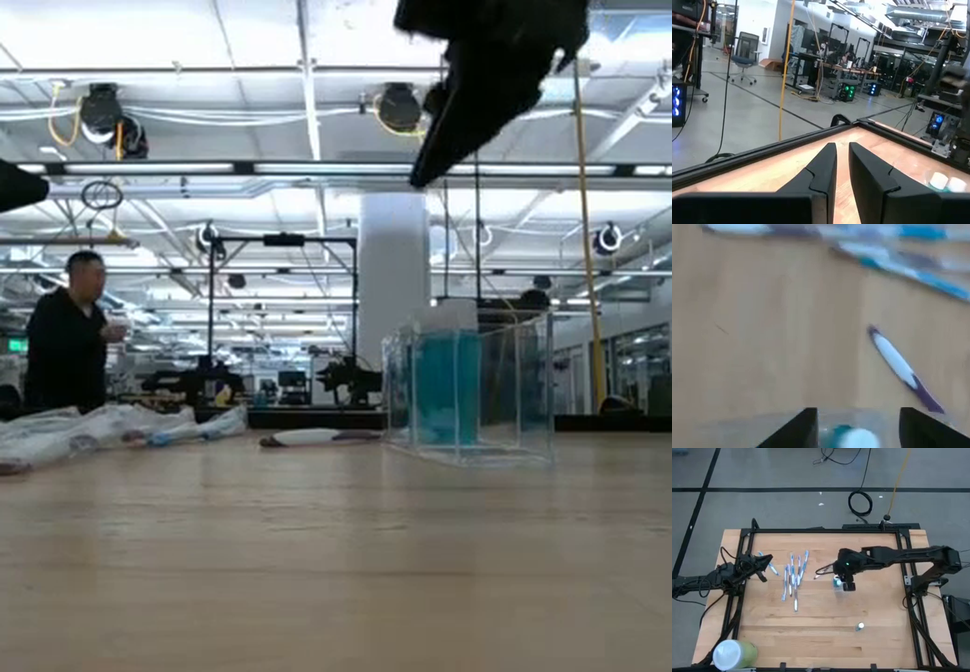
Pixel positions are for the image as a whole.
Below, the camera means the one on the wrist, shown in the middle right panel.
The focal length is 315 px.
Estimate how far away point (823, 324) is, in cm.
30.1
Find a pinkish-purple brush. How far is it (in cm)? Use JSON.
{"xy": [902, 371], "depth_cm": 29.7}
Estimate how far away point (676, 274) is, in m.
0.294
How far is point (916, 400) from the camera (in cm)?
29.6
